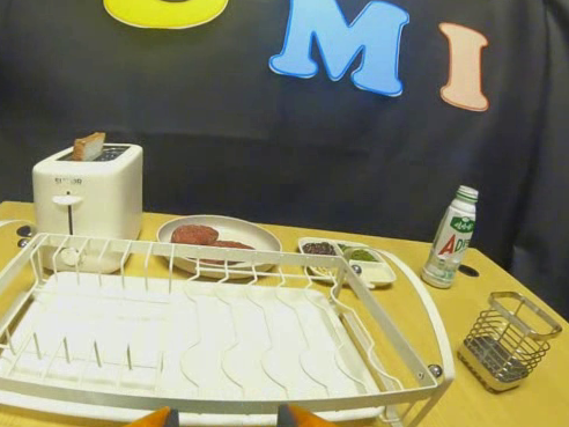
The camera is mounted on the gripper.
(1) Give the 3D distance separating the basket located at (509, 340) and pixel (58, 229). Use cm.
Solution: 61.8 centimeters
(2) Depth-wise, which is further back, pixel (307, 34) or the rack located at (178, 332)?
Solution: pixel (307, 34)
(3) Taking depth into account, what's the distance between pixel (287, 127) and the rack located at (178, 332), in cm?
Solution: 61.5 centimeters
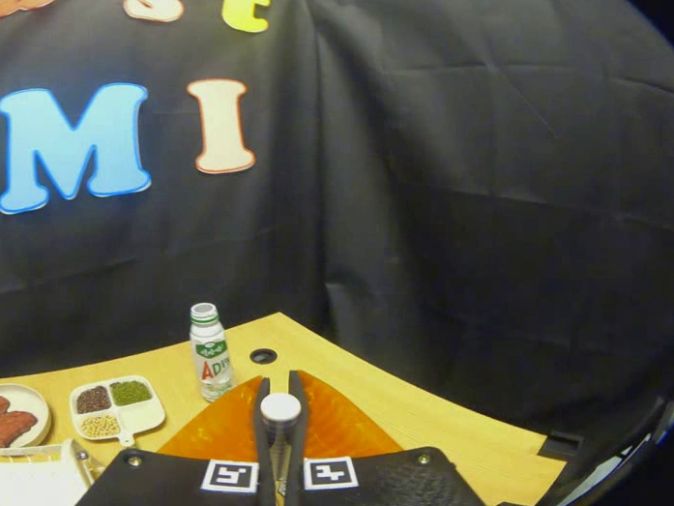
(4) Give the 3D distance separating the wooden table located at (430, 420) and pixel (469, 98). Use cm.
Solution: 77.6 centimeters
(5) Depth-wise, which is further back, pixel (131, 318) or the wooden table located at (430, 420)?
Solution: pixel (131, 318)
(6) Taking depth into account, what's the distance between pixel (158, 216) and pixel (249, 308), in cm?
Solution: 39.7 centimeters
